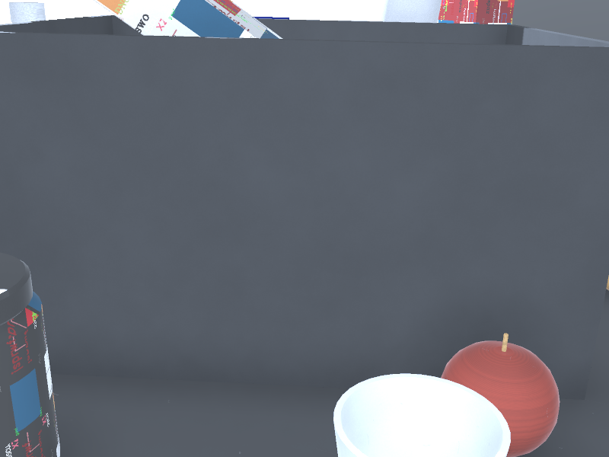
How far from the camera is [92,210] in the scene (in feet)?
1.311

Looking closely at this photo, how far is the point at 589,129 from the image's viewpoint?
0.367 metres

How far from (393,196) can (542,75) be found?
0.105 meters

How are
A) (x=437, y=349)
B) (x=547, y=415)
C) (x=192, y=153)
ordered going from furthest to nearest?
1. (x=437, y=349)
2. (x=192, y=153)
3. (x=547, y=415)

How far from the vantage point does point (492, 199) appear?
1.258ft

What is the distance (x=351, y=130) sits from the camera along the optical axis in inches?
14.74

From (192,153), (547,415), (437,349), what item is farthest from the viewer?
(437,349)

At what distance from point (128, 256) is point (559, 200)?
0.860ft

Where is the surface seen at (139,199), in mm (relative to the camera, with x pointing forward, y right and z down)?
(396, -99, -17)

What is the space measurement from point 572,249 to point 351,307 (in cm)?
13.7

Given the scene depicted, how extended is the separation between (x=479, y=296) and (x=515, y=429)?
0.294 feet

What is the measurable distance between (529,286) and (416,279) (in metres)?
0.069

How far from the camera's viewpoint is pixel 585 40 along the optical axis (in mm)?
426

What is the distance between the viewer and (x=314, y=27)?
0.636 meters

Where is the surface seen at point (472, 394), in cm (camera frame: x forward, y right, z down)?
(29.5, 7.6, 7.5)

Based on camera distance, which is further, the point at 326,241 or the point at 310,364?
the point at 310,364

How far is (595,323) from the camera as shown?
0.407 m

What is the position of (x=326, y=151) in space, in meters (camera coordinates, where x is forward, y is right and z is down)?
(0.379, 0.013, -0.044)

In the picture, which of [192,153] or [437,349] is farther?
[437,349]

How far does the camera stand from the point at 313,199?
1.278 feet

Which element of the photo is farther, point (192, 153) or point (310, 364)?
point (310, 364)

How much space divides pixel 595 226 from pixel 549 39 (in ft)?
0.602

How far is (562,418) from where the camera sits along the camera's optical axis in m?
0.406
